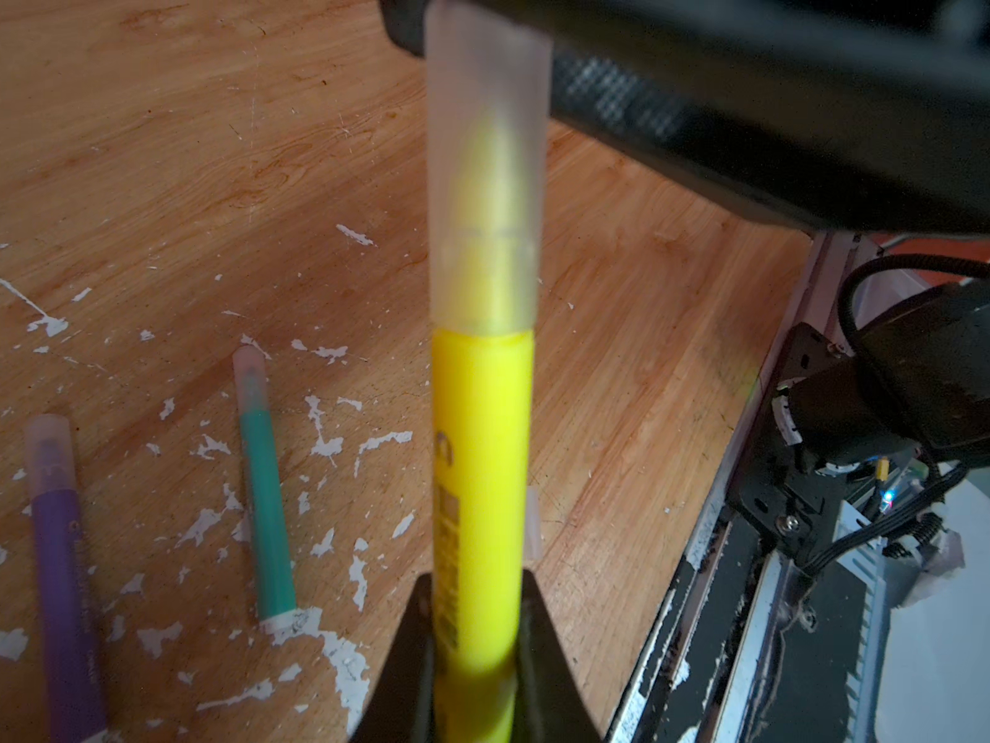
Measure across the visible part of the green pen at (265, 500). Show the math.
True span ≈ 12.9 cm
Endpoints: (251, 346), (277, 615)
Span in pixels = sqrt((277 - 251)^2 + (615 - 346)^2) = 270 px
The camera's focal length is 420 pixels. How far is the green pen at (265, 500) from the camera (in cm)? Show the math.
Distance = focal length * true span / span in pixels = 420 * 12.9 / 270 = 20.1 cm
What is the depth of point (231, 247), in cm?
27.1
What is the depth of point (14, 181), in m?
0.254
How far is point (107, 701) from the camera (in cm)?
16.9
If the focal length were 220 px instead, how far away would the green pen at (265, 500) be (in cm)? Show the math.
Distance = focal length * true span / span in pixels = 220 * 12.9 / 270 = 10.5 cm
